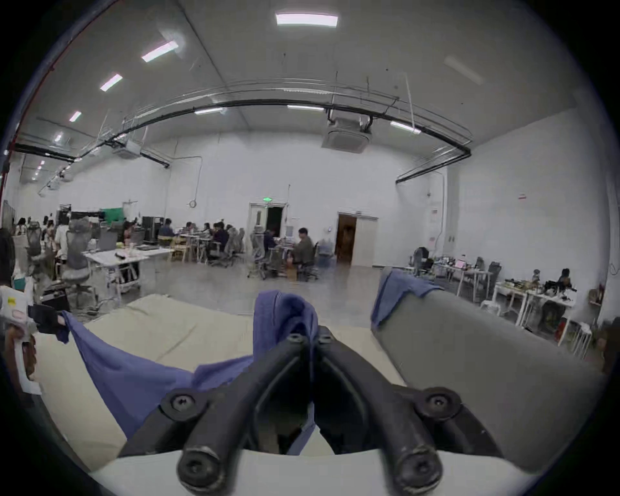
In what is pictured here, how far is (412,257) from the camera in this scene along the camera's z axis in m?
6.347

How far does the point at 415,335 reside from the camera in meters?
0.720

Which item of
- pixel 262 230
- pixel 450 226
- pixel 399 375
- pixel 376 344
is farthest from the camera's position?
pixel 450 226

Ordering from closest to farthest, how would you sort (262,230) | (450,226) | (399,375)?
(399,375), (262,230), (450,226)

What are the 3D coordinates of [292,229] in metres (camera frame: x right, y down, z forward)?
(-0.679, -0.720, 7.097)

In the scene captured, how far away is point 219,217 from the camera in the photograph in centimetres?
703.8

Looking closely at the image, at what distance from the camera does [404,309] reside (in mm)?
865

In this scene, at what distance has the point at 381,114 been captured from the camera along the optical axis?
2.889 m

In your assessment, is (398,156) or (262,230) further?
(398,156)

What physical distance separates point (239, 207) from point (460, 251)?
922.1 centimetres

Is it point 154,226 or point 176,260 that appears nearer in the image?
point 176,260

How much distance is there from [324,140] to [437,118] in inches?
152.30

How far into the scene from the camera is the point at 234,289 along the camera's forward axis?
327.4 centimetres

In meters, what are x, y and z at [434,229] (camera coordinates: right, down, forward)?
(5.347, -0.808, 6.705)

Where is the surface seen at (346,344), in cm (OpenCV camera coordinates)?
(24.6, 64.1, 110.1)

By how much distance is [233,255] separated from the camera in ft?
16.943

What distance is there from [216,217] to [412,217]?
8.521m

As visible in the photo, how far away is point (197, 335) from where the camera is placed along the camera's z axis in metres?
0.932

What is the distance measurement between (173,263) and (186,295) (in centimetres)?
244.9

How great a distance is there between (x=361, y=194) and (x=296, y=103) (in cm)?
493.9

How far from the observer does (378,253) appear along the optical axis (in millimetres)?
7393

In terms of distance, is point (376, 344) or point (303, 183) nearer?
point (376, 344)

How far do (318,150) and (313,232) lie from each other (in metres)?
3.486
